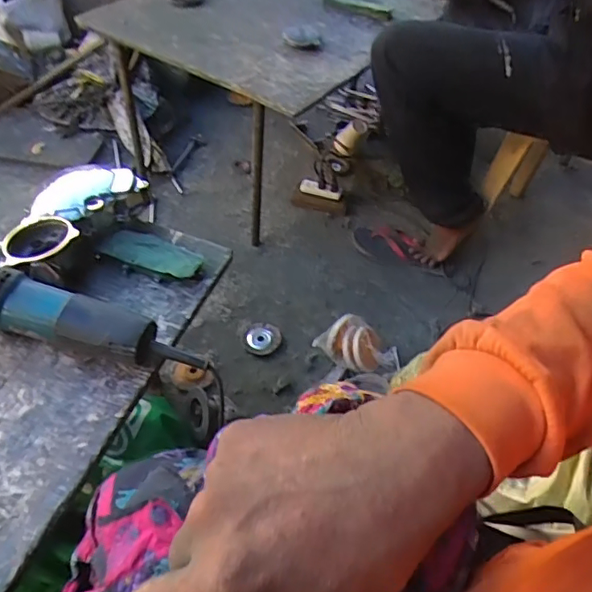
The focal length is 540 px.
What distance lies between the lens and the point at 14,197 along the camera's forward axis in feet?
2.902

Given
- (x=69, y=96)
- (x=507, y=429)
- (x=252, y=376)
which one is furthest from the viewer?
(x=69, y=96)

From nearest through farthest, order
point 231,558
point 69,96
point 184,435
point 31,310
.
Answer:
point 231,558 < point 31,310 < point 184,435 < point 69,96

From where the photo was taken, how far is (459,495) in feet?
0.714

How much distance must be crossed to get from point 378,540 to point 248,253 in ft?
4.145

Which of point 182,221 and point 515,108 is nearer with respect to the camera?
point 515,108

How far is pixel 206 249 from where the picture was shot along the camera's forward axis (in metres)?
0.809

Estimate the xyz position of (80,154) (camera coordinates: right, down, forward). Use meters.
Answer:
(-0.670, -0.440, 1.673)

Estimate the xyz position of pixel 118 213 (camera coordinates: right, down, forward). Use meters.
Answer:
(-0.258, -0.120, 0.783)

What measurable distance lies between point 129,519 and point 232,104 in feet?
6.138

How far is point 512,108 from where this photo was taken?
0.989 metres

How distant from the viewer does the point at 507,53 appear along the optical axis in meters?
1.103

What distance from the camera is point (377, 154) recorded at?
74.45 inches

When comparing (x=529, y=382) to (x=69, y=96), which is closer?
(x=529, y=382)

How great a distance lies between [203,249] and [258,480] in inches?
24.41

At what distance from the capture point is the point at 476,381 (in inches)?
9.88

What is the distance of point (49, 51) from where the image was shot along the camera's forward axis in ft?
6.678

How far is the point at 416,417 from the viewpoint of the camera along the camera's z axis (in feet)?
0.778

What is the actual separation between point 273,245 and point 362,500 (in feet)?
4.177

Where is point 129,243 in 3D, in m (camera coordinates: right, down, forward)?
(-0.239, -0.076, 0.774)

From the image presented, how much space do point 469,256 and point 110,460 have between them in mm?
998

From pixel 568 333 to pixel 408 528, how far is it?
138 mm

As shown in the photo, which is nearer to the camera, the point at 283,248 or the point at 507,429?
the point at 507,429
